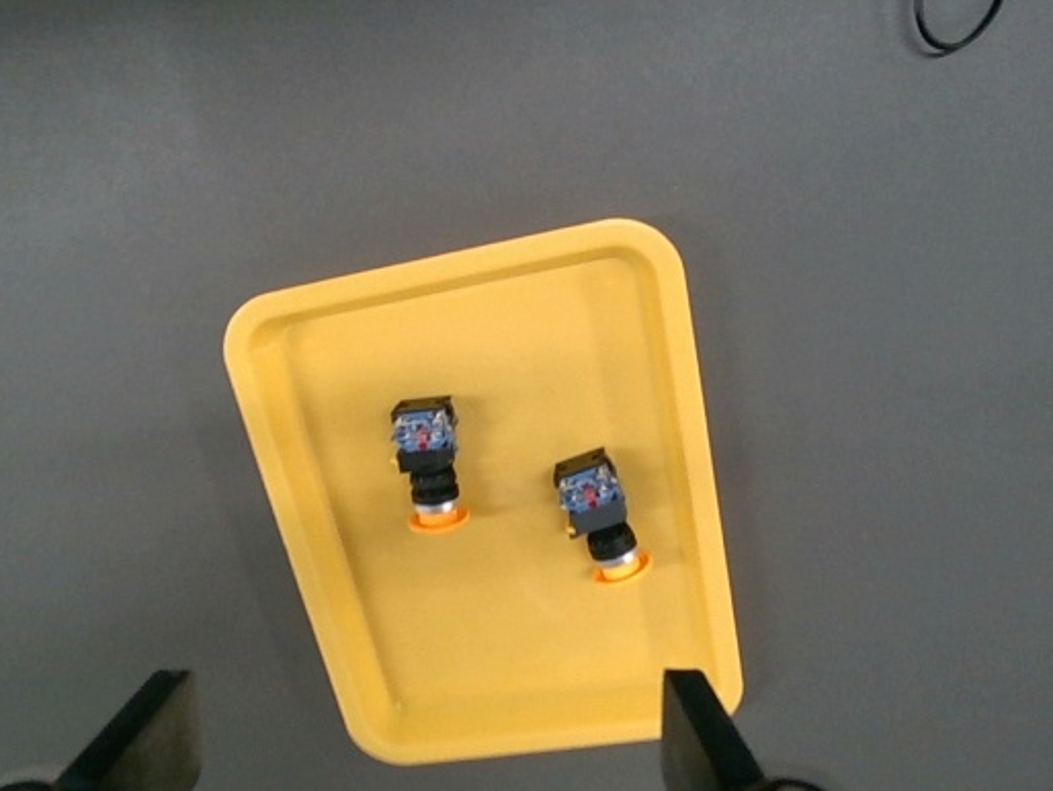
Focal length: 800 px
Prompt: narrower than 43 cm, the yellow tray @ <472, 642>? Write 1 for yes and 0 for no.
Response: 1

